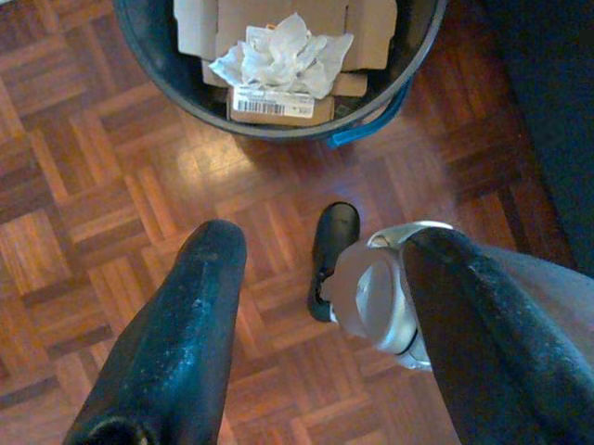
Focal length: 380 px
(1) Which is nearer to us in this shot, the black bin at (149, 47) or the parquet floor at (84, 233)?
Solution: It looks like the black bin is nearer.
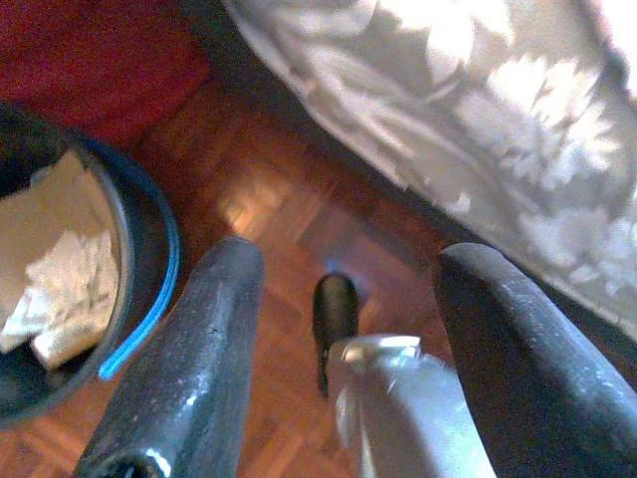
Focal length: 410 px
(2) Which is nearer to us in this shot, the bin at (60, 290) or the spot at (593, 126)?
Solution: It looks like the spot at (593, 126) is nearer.
